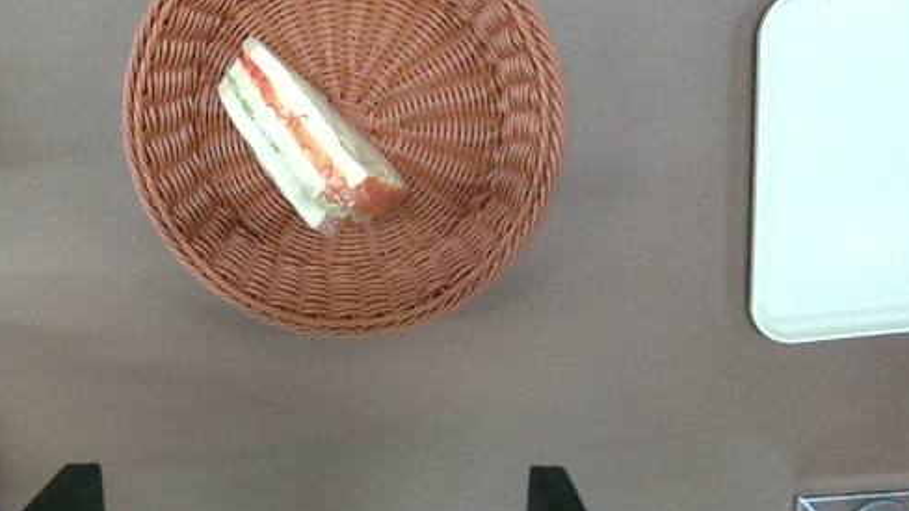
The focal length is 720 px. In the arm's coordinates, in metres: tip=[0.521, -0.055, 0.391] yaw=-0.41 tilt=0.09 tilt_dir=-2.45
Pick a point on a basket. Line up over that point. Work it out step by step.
Basket: at (500, 236)
Spot straight below the gripper: (372, 215)
Error right in the picture ≈ 0.086 m
Error up in the picture ≈ -0.027 m
Picture right, in the arm's axes = (cos(yaw), sin(yaw)) = (cos(-0.41), sin(-0.41)) = (0.917, -0.399)
Picture up, in the arm's axes = (-sin(yaw), cos(yaw)) = (0.399, 0.917)
Move = error right × picture right + error up × picture up = 0.086 × (0.917, -0.399) + (-0.027) × (0.399, 0.917) = (0.068, -0.059) m
New position = tip + move = (0.521, -0.055) + (0.068, -0.059) = (0.589, -0.114) m
Length of the move = √(0.068² + (-0.059)²) = 0.090 m
Lined up before the move (within 0.02 m)? 0.090 ≥ 0.02, so no
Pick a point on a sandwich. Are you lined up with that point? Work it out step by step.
Sandwich: at (303, 136)
Spot straight below the gripper: (372, 215)
Error right in the picture ≈ -0.040 m
Error up in the picture ≈ 0.048 m
Picture right, in the arm's axes = (cos(yaw), sin(yaw)) = (cos(-0.41), sin(-0.41)) = (0.917, -0.399)
Picture up, in the arm's axes = (-sin(yaw), cos(yaw)) = (0.399, 0.917)
Move = error right × picture right + error up × picture up = -0.040 × (0.917, -0.399) + 0.048 × (0.399, 0.917) = (-0.018, 0.060) m
New position = tip + move = (0.521, -0.055) + (-0.018, 0.060) = (0.503, 0.005) m
Length of the move = √((-0.018)² + 0.060²) = 0.063 m
Lined up (within 0.02 m)? 0.063 ≥ 0.02, so no
